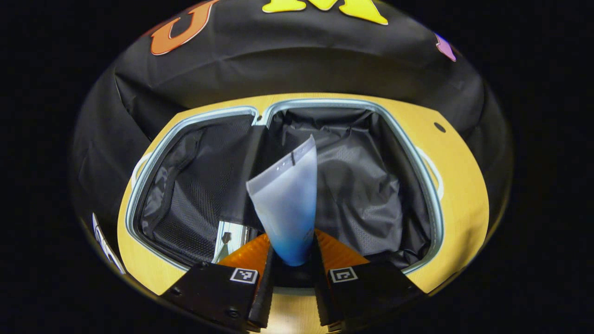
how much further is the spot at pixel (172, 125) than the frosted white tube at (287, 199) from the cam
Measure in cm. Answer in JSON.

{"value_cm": 29.6}

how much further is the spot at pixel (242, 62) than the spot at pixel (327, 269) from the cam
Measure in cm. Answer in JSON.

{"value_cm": 21.8}

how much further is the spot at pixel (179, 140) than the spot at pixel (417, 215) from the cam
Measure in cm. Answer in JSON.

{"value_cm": 11.4}

